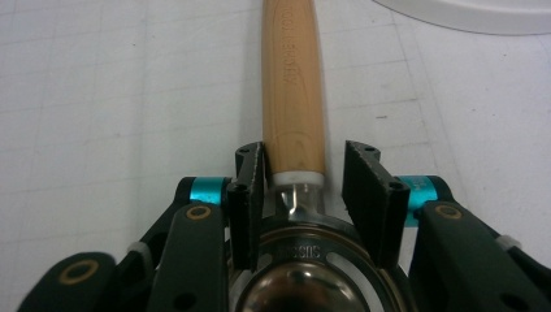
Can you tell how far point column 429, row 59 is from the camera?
Around 0.124 meters

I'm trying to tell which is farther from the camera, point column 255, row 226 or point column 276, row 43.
Point column 276, row 43

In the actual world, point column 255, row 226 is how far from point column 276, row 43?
Around 0.076 meters

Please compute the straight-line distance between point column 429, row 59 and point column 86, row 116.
Around 0.154 meters

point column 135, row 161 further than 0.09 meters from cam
Yep

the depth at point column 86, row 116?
Around 0.125 meters

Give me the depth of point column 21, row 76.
Around 0.134 meters

